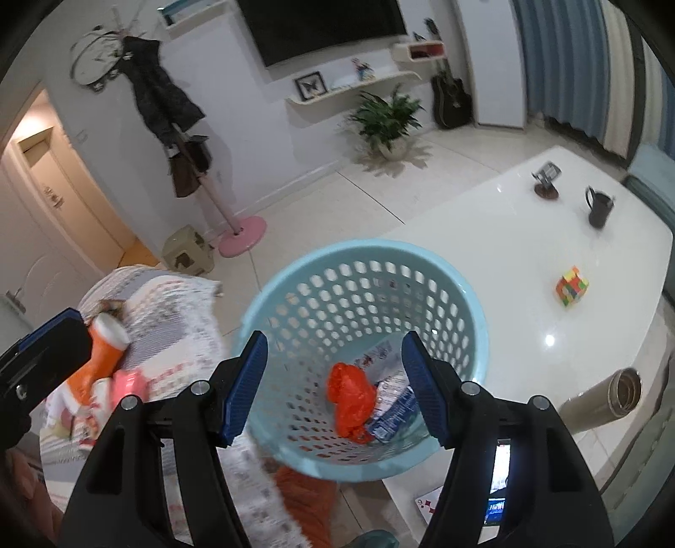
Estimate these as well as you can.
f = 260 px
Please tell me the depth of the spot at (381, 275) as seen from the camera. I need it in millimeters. 343 millimeters.
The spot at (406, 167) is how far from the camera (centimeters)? 159.0 centimeters.
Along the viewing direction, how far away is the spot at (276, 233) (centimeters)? 153.3 centimeters.
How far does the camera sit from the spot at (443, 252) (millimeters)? 595 millimeters.
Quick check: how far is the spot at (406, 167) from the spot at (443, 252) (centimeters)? 120.9 centimeters.
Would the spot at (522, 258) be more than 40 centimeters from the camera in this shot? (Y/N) Y.
